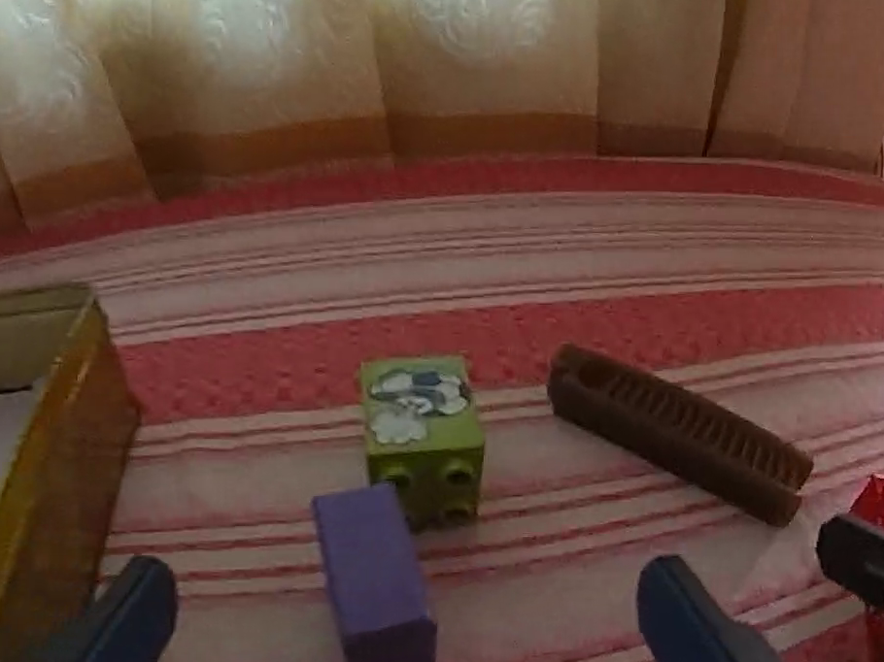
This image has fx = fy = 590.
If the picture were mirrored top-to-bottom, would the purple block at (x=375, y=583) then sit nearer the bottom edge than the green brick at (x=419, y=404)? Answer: No
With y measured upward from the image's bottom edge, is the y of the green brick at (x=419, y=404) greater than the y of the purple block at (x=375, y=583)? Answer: Yes
